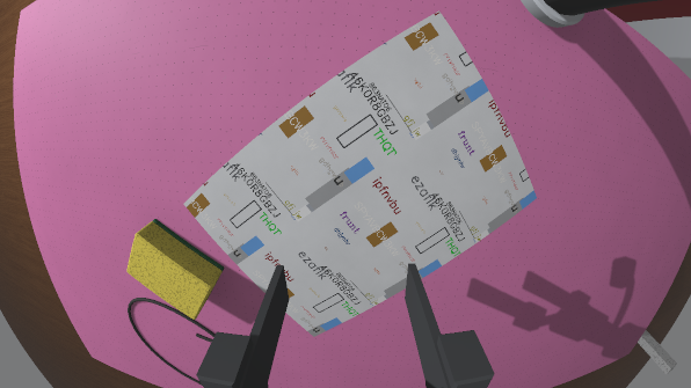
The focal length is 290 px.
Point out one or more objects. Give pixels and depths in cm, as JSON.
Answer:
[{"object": "sponge", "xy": [173, 268], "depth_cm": 23.4}]

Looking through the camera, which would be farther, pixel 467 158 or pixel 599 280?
pixel 599 280

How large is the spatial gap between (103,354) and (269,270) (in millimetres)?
479

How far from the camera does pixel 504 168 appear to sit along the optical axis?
0.801ft

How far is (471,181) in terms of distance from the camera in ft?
0.814

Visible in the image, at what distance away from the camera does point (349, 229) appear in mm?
263

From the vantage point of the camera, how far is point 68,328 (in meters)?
1.352

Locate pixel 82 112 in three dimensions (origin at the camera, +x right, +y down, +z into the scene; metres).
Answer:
(-0.300, -0.091, 0.218)

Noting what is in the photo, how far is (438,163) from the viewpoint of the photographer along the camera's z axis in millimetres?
243

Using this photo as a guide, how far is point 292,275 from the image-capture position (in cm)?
27.9

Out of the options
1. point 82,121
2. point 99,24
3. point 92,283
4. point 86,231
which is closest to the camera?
point 99,24

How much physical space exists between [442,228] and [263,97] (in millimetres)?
202

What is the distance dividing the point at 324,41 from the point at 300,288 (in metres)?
0.238

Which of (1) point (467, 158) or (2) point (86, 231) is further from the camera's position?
(2) point (86, 231)

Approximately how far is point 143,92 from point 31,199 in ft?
1.038

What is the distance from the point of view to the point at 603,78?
0.208 m

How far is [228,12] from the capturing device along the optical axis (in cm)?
19.7

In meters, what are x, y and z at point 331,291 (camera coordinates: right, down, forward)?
(-0.016, 0.102, 0.286)
